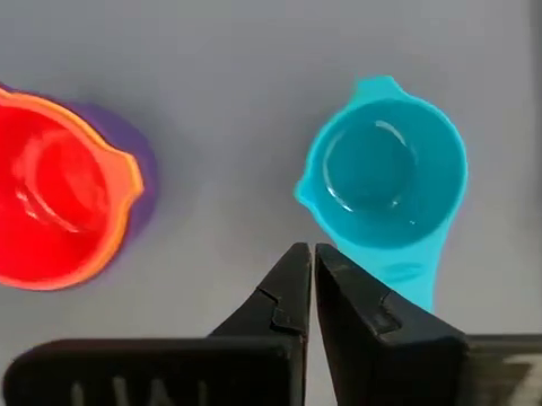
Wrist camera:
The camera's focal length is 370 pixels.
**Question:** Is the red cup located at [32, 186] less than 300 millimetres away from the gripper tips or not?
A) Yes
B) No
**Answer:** A

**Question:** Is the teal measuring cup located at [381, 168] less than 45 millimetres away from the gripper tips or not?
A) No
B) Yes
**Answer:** A

